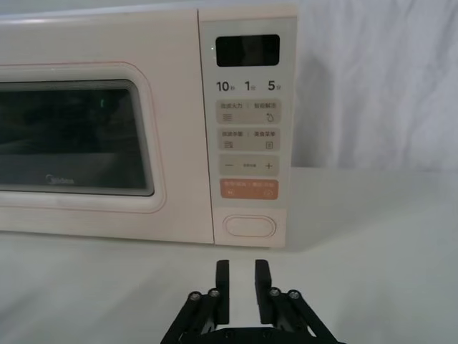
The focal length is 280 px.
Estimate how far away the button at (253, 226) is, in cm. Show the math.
Real span ≈ 5.7 cm
Edge pixels: (223, 226), (275, 226)
Span in pixels = 275 - 223 = 52 px
Depth = focal length * real span / span in pixels = 280 * 5.7 / 52 = 30.7 cm
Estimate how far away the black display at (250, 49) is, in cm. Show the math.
Real span ≈ 5.2 cm
Edge pixels: (216, 51), (279, 49)
Span in pixels = sqrt((279 - 216)^2 + (51 - 49)^2) = 63 px
Depth = focal length * real span / span in pixels = 280 * 5.2 / 63 = 23.1 cm
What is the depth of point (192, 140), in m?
0.273
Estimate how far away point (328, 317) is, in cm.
25.3
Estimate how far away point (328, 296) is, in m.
0.273
